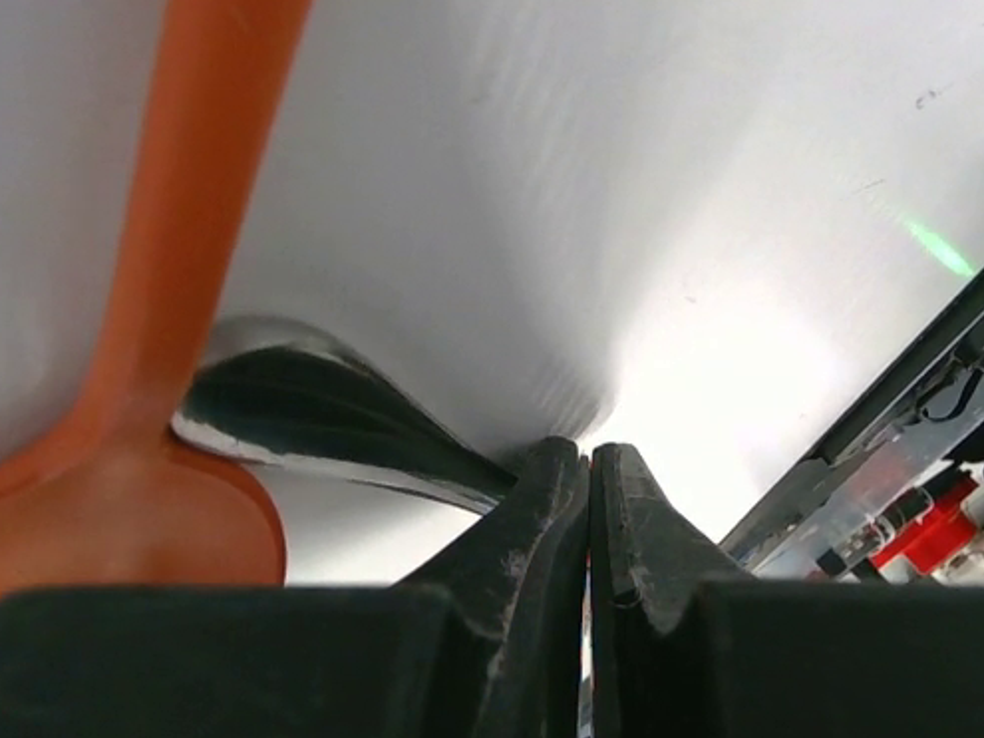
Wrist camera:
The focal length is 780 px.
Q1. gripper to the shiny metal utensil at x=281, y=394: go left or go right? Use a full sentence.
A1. In this image, the shiny metal utensil sits on the gripper's left.

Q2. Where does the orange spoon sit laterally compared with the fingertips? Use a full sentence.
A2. For the fingers to line up with the orange spoon, the hand should shift 5.0 cm left.

